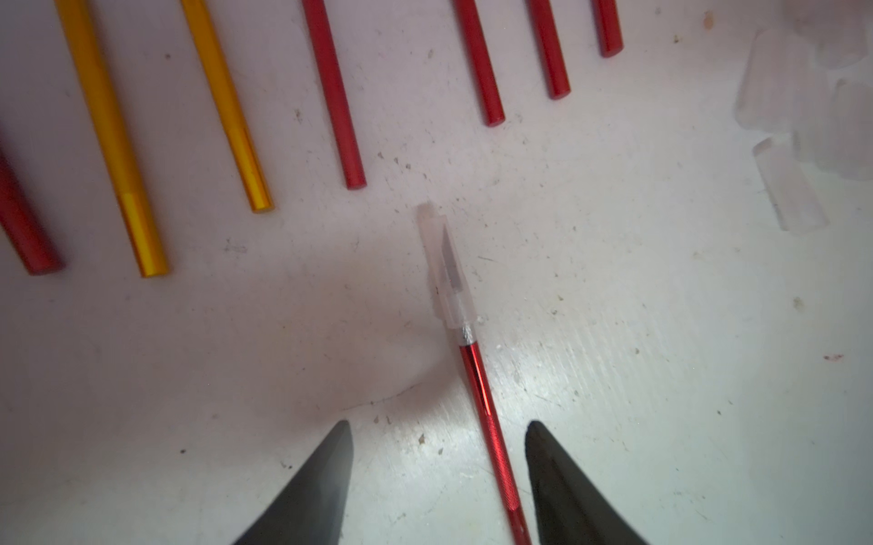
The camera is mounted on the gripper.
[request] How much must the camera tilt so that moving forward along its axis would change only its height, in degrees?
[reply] 9
